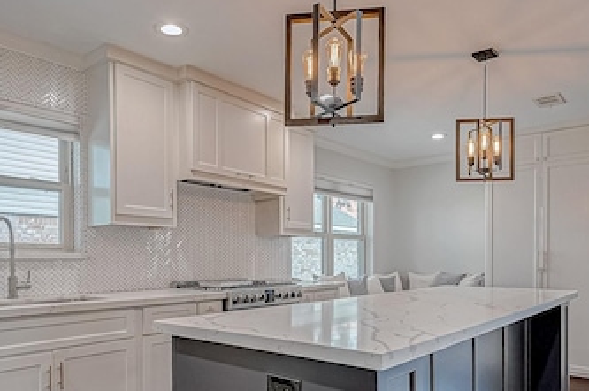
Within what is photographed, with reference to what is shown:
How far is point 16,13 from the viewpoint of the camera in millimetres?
2767

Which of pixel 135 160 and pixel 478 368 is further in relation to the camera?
pixel 135 160

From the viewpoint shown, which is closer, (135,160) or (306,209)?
(135,160)

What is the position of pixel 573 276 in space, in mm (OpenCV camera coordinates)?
(2682, 798, 4468)

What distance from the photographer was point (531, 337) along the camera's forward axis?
9.64 feet

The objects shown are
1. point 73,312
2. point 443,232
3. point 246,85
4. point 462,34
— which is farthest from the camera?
point 443,232

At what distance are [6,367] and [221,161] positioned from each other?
198 cm

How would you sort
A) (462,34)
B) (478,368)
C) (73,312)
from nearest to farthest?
1. (478,368)
2. (73,312)
3. (462,34)

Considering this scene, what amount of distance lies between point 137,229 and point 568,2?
2.98 m

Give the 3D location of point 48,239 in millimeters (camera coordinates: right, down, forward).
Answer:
(-1590, 305, 3121)

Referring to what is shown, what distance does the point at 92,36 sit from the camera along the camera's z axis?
9.98 ft

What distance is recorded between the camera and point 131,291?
11.0 feet

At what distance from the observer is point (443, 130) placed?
5.07 metres

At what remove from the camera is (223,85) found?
3.73m

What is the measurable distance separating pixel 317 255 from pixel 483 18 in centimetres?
324

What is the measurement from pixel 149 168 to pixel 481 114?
3.02 metres

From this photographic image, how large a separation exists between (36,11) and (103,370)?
198 cm

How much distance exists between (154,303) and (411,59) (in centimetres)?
232

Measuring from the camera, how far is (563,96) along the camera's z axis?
159 inches

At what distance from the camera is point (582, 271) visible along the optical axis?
442 cm

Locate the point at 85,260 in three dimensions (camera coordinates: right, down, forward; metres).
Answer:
(-1.39, 0.45, 3.19)

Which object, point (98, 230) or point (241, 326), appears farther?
point (98, 230)

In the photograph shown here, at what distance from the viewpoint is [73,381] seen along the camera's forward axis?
8.07ft
